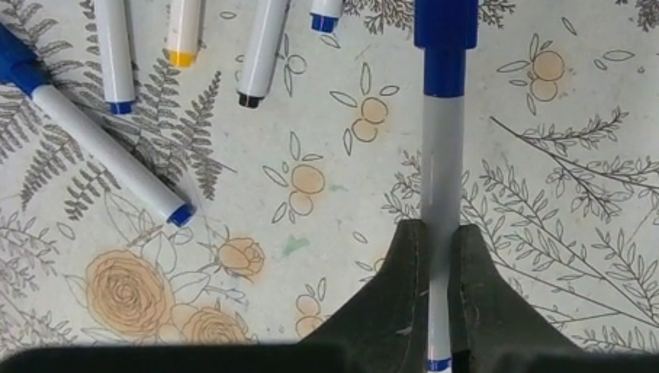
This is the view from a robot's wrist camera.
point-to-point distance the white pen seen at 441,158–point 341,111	9.3 centimetres
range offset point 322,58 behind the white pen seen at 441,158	8.6 centimetres
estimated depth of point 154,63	24.2 centimetres
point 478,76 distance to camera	20.1 centimetres
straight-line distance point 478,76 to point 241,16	8.5 centimetres
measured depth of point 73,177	27.0 centimetres
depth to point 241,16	22.4 centimetres
